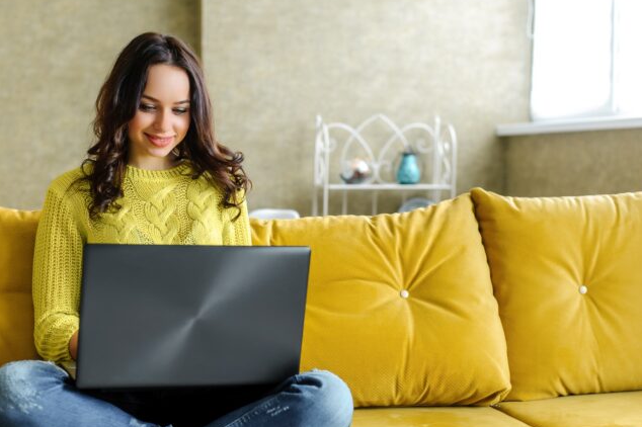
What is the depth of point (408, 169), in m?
4.191
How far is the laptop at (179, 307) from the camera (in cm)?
128.3
